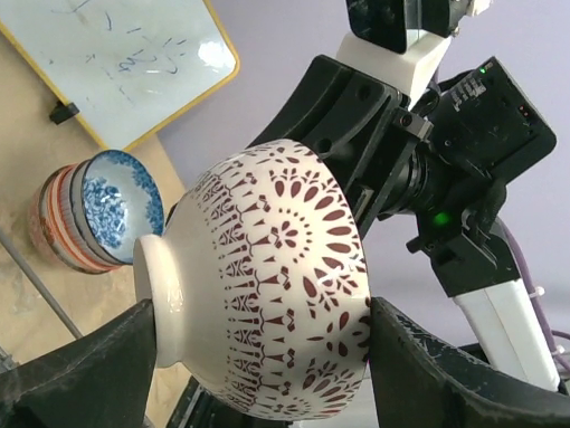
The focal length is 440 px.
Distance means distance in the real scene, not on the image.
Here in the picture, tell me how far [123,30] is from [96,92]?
0.256 feet

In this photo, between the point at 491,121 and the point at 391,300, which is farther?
the point at 391,300

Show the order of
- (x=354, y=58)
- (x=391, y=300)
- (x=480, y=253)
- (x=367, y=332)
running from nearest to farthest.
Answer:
1. (x=367, y=332)
2. (x=354, y=58)
3. (x=480, y=253)
4. (x=391, y=300)

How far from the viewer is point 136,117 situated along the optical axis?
55.9 cm

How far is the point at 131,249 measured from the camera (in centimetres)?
46.9

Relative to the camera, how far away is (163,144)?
76.5 cm

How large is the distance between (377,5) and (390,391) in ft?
0.633

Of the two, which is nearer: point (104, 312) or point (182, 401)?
point (104, 312)

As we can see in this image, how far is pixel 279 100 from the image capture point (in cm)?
69.4

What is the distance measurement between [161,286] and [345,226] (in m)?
0.061

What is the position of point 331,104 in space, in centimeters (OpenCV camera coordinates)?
(2.4, -5.7, 23.2)

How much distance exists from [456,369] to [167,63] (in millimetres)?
542

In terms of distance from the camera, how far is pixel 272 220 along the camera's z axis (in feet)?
0.435

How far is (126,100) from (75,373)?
1.696 ft

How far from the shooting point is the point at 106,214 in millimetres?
475

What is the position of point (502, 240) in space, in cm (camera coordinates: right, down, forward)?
(15.9, 2.0, 31.5)

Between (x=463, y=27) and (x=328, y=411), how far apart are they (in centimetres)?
59.2

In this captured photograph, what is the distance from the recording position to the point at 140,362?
11.4cm

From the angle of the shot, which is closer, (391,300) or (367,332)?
(367,332)

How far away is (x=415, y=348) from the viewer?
95mm

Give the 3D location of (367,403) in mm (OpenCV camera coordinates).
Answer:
(98, 228, 509)

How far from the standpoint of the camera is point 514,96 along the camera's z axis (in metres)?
0.257

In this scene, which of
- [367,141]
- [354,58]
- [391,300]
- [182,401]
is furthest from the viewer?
[391,300]
